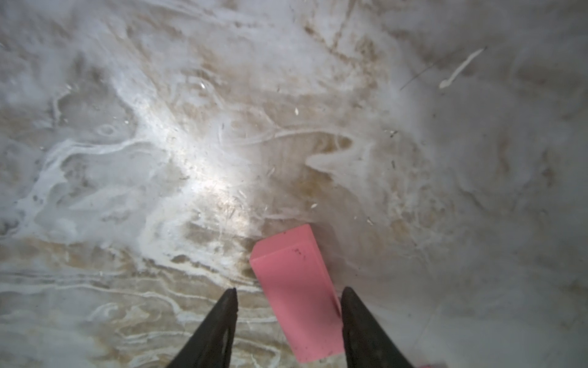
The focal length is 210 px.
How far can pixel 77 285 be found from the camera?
11.7 cm

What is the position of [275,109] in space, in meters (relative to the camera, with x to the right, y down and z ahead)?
(-0.006, -0.029, 0.087)

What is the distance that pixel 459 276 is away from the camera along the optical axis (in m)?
0.104

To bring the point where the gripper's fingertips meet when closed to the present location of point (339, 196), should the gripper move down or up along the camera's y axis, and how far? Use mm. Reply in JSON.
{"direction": "up", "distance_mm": 44}

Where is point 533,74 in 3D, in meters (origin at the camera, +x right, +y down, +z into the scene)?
(0.094, -0.039, 0.079)

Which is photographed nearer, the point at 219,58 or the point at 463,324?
the point at 219,58

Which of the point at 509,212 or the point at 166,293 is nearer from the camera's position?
the point at 509,212

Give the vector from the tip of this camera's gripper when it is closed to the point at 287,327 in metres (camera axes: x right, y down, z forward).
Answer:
(-0.002, 0.013, 0.003)

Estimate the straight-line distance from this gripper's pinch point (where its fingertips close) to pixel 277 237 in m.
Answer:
0.027

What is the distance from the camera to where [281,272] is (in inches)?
3.54

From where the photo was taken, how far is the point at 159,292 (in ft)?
0.378

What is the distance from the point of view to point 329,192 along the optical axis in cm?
9.5

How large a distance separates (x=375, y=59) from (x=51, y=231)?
17.5 centimetres

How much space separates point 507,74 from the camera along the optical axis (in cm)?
8.0

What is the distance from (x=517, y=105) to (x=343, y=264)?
0.096 metres

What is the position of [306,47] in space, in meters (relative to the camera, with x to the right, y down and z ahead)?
(0.006, -0.049, 0.080)

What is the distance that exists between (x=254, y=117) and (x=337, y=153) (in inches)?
1.52

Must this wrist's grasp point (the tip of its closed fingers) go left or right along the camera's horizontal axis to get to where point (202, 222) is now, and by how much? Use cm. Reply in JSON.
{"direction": "left", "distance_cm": 4.4}

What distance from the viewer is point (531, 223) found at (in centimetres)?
9.5

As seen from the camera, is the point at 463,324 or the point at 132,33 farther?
the point at 463,324

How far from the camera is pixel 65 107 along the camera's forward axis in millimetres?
91

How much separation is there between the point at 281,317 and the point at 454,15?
0.135 metres

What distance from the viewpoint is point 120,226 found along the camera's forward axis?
0.345 ft

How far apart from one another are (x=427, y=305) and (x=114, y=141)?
0.172 meters

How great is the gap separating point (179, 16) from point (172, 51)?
0.040ft
